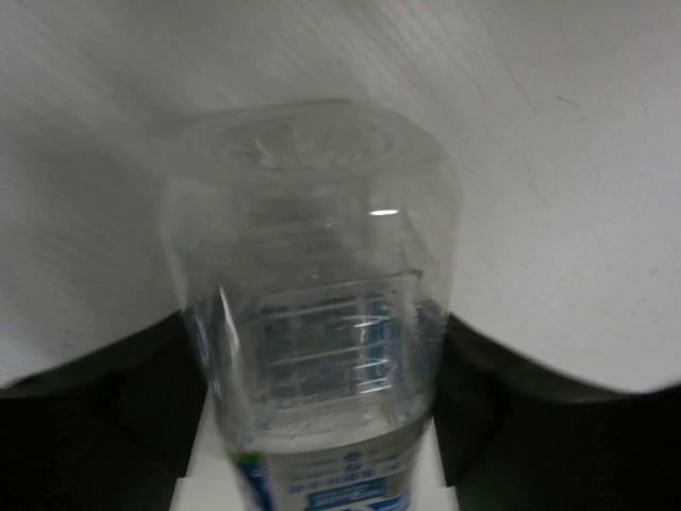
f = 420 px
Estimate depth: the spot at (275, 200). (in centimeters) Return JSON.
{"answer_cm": 13.5}
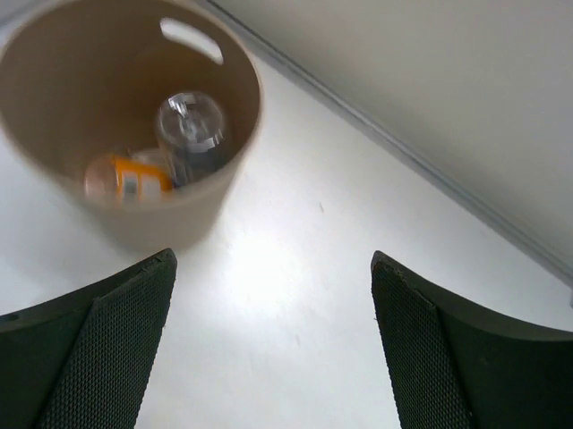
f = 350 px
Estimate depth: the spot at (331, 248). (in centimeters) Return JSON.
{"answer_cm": 53.6}
